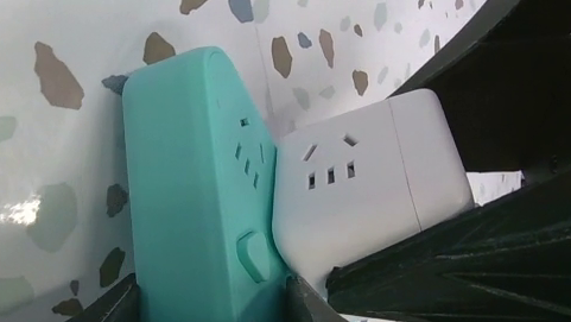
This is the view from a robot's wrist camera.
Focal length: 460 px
<question>Quick one: is the white cube plug under 0.9 inches wide?</question>
<answer>Nope</answer>
<question>how far is the teal triangular block near (x=198, y=216) from the white cube plug near (x=367, y=178) in real life
No need to be exact. Answer in a sentence.</question>
<answer>In the real scene, the white cube plug and the teal triangular block are separated by 2 inches, point to point.</answer>
